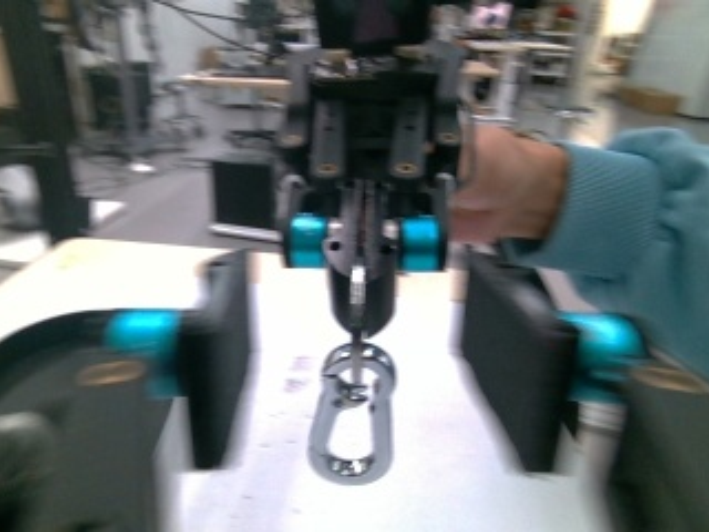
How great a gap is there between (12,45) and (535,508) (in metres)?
1.371

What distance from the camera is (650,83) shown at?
4.831m

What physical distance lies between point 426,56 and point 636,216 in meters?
0.138

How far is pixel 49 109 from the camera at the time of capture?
3.761 ft

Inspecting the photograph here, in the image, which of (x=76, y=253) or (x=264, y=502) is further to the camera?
(x=76, y=253)

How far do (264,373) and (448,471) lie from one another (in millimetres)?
163

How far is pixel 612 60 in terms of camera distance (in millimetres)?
5029

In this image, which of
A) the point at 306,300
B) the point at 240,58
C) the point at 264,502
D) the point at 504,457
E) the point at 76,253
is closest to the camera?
the point at 264,502

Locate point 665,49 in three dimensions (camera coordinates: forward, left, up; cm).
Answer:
(467.0, -284.1, 198.7)

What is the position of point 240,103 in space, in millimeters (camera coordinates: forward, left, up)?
(5117, 1244, 1767)

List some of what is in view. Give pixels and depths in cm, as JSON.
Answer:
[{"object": "steel carabiner", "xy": [351, 428], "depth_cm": 35.6}]

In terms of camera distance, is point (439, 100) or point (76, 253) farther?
point (76, 253)

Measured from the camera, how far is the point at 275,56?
2.053 m

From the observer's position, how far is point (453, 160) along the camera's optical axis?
0.541 ft

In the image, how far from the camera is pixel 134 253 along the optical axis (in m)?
0.604

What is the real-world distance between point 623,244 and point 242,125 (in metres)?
4.213

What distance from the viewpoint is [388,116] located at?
6.94 inches

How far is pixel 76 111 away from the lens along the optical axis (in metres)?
3.285
